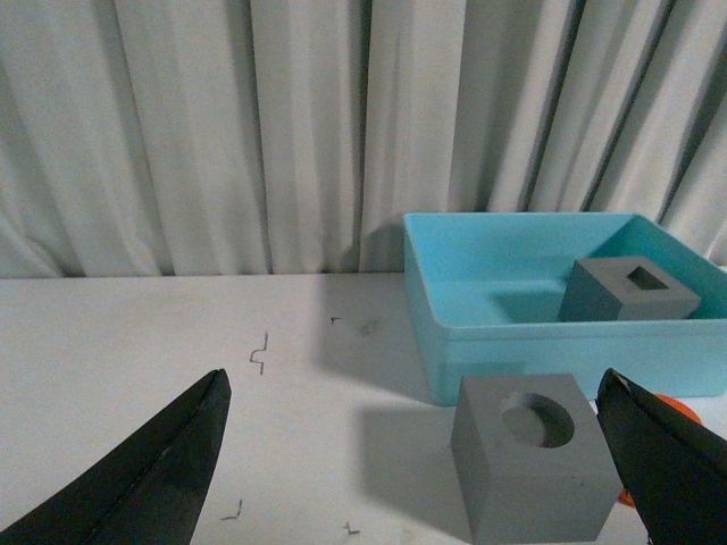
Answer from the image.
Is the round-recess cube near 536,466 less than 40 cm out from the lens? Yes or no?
Yes
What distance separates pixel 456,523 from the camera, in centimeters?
33.4 cm
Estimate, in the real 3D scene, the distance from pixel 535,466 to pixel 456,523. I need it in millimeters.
93 mm
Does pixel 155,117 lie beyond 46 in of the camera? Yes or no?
No
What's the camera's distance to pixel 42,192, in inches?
21.7 in
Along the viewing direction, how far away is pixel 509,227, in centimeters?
58.5 cm
